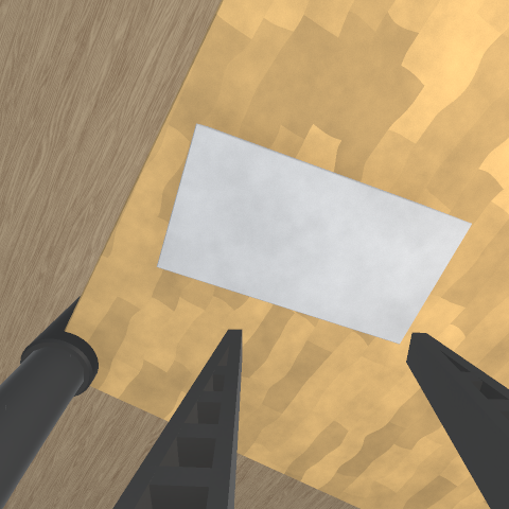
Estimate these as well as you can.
Q: How far must the end effector move forward until its tips are level with the box near (304, 237)?
[A] 60 millimetres
[B] 102 millimetres
[C] 301 millimetres
[D] 176 millimetres
A: D
Q: Determine how far the end effector tips are from point (361, 90).
[A] 289 millimetres
[B] 513 millimetres
[C] 1614 millimetres
[D] 910 millimetres
A: A
Q: Give the lateral move that would center the gripper on point (339, 327).
[A] 82 millimetres to the left
[B] 82 millimetres to the right
A: B
Q: Distance between end-effector fingertips and point (251, 245)?
[A] 68 millimetres
[B] 178 millimetres
[C] 288 millimetres
[D] 110 millimetres
A: B
Q: how much further forward from the gripper tips to point (339, 327)
[A] 256 millimetres
[B] 131 millimetres
A: A
